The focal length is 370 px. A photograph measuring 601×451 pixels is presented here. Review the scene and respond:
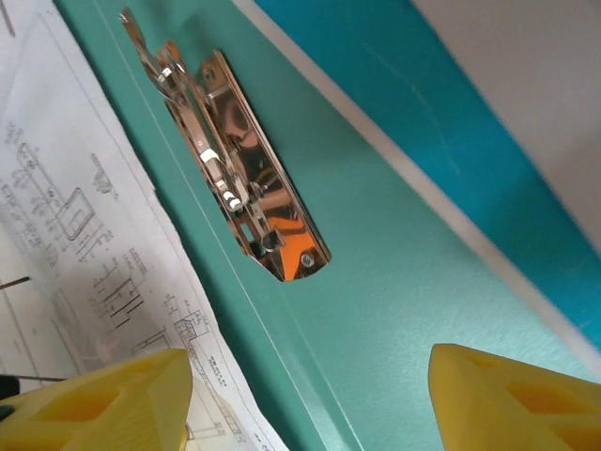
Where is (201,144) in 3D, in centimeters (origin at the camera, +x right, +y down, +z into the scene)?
(-4.2, -3.6, 15.6)

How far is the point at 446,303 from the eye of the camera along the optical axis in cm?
12.9

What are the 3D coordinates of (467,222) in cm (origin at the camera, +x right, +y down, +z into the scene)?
(5.4, -0.2, 11.9)

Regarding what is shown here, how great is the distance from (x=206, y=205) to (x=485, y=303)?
127 mm

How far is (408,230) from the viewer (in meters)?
0.130

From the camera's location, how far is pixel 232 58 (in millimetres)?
150

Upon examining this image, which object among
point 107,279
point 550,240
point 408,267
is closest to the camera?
point 550,240

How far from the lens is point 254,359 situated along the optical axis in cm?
18.9

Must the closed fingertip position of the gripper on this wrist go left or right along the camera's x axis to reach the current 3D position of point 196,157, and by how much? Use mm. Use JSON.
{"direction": "left", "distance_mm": 47}

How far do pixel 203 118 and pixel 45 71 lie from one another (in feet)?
0.469

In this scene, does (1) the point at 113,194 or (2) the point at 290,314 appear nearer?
(2) the point at 290,314

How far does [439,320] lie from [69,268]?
0.264m

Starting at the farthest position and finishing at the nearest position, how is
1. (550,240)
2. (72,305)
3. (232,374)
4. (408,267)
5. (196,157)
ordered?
(72,305)
(232,374)
(196,157)
(408,267)
(550,240)

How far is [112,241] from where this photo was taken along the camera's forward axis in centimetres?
23.3

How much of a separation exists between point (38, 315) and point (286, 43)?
1.100 ft

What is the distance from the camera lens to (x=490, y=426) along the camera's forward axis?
0.210 ft

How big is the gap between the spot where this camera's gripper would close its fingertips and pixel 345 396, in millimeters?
83

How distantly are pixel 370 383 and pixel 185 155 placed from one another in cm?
13.3

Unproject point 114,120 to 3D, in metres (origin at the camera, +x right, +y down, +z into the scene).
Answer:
(-0.101, -0.059, 0.200)

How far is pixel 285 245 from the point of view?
0.157 m

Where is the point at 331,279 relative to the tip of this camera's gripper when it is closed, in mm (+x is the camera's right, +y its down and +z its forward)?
(11, -14, 59)

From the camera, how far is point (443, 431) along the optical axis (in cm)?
8.5

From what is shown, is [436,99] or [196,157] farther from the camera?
[196,157]

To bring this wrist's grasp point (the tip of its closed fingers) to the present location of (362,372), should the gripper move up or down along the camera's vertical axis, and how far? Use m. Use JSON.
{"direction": "down", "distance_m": 0.026}

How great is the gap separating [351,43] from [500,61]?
0.046 meters

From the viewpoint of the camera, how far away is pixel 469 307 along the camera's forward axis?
125mm

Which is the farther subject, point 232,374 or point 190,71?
point 232,374
